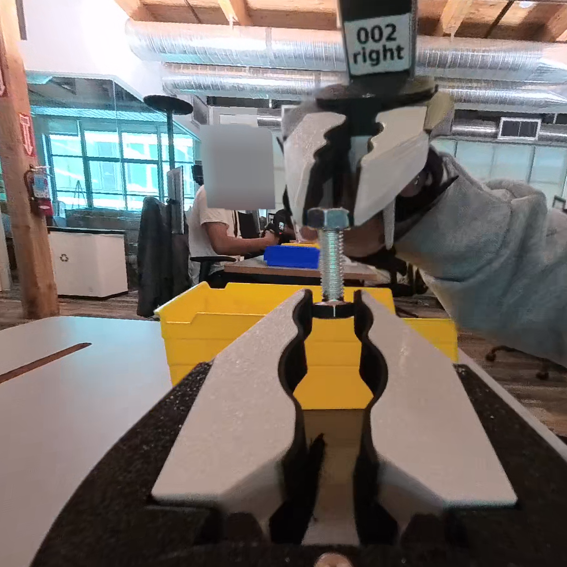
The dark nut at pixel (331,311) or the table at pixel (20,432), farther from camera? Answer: table
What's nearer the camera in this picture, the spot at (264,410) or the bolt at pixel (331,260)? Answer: spot at (264,410)
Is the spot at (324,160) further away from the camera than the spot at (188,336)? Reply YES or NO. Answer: NO
